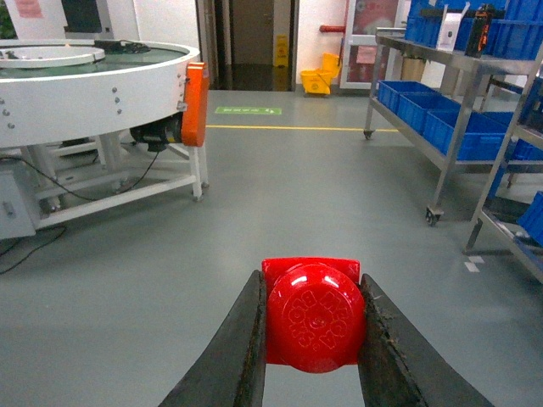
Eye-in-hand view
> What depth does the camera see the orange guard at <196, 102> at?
Approximately 1.80 meters
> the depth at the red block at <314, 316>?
Approximately 0.08 meters
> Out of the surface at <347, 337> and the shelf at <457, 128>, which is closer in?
The surface at <347, 337>
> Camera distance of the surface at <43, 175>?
Approximately 1.94 meters
